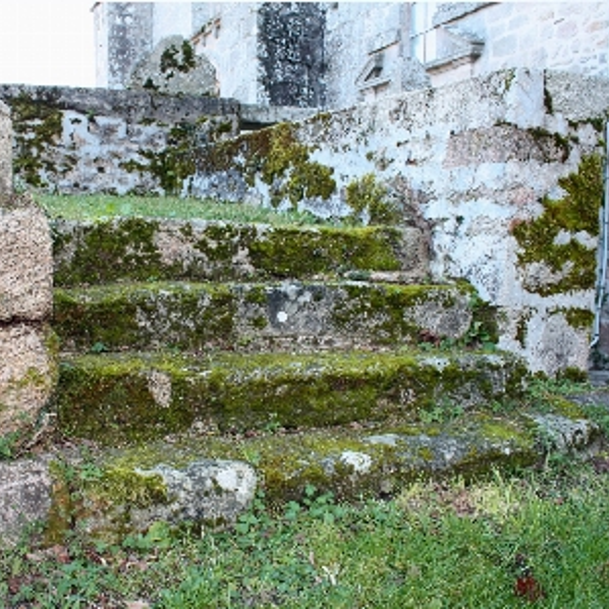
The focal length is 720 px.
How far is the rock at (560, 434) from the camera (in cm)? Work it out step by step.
Endpoints: (531, 419), (597, 429)
Real span ≈ 29.8 cm
Span in the image = √((597 − 531)² + (429 − 419)²) = 67 px
Distance = focal length × real span / span in the image = 720 × 29.8 / 67 = 320.2 cm
